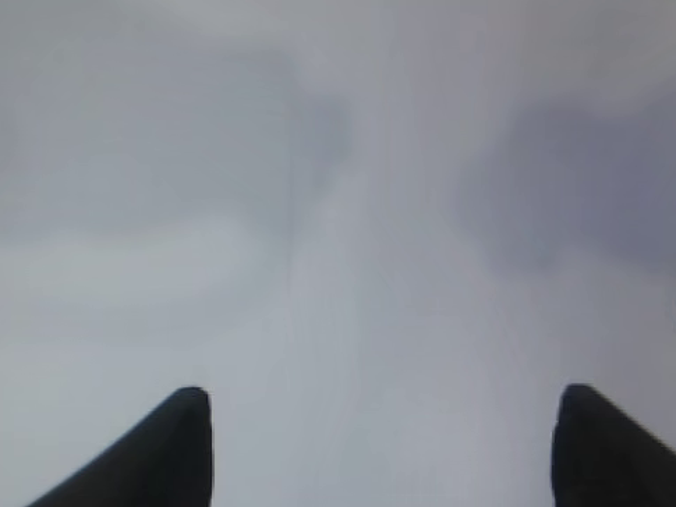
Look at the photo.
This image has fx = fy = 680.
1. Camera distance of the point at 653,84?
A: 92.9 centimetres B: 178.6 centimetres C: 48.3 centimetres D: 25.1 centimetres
D
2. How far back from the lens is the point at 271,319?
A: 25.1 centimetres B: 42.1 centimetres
A
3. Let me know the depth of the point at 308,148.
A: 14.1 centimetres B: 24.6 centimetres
B
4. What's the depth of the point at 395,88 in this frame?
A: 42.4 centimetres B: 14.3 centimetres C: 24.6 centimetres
C
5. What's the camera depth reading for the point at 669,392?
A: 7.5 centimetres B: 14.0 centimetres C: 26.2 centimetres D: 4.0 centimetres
C
